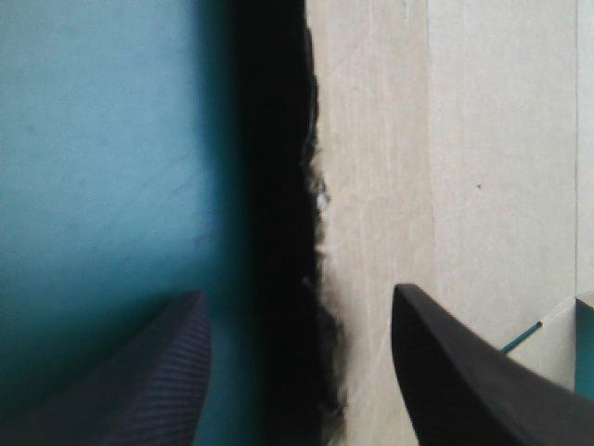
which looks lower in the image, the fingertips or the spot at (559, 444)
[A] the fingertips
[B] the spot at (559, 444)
[B]
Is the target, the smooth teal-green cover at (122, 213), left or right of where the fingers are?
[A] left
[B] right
[A]
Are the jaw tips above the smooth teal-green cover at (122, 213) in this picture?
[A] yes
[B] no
[B]
